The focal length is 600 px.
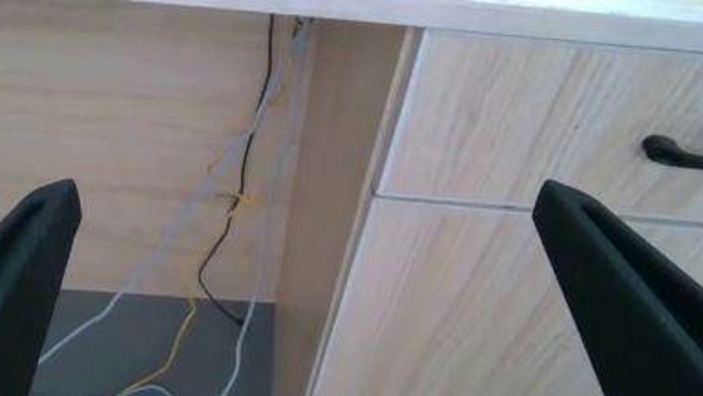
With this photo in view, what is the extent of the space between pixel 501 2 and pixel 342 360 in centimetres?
37.2

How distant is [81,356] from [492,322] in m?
0.92

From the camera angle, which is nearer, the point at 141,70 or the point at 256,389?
the point at 141,70

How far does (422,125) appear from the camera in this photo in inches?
15.67

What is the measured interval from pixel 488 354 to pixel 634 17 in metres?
0.34

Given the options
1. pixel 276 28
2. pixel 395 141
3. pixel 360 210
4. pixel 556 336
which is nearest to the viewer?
pixel 395 141

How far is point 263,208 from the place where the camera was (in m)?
1.12

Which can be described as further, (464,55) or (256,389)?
(256,389)

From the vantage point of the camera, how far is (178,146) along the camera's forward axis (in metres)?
1.01

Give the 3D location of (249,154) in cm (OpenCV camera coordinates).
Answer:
(-17.5, -7.3, 103.3)

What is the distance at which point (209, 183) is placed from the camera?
3.520 feet

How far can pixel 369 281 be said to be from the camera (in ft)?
1.67

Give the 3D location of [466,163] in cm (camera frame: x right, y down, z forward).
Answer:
(7.5, -2.2, 42.4)

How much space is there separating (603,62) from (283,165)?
724 mm

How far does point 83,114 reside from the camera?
958 mm

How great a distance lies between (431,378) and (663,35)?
384mm

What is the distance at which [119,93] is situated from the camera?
3.077ft

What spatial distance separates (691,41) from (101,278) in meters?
1.16

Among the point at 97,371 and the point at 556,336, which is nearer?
the point at 556,336

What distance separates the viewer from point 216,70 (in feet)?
3.02

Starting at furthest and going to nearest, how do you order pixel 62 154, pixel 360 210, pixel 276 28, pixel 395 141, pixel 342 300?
pixel 62 154 > pixel 276 28 > pixel 342 300 > pixel 360 210 > pixel 395 141

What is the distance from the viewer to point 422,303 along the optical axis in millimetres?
535

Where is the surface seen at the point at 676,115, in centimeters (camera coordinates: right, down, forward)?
(19.6, -5.0, 40.9)
